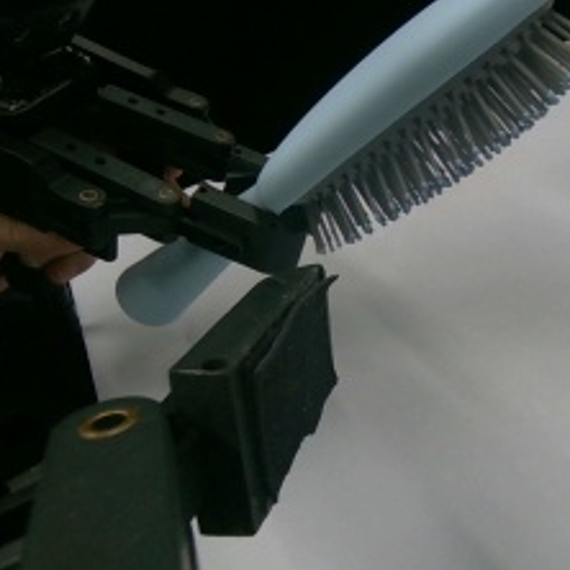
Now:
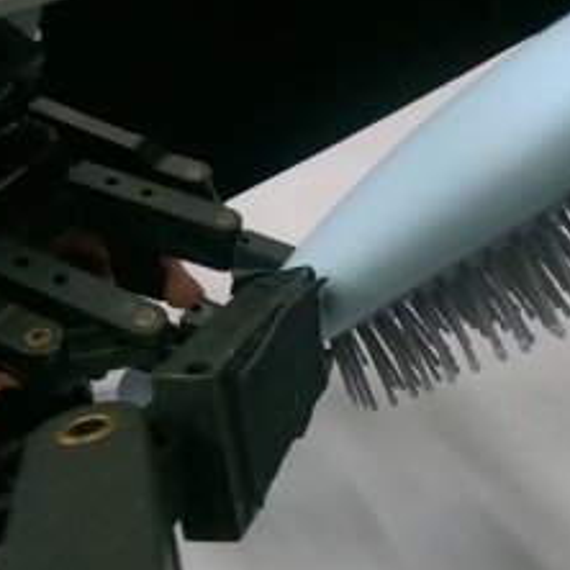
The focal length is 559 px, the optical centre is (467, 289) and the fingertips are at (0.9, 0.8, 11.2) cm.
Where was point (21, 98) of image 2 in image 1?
[72, 28]
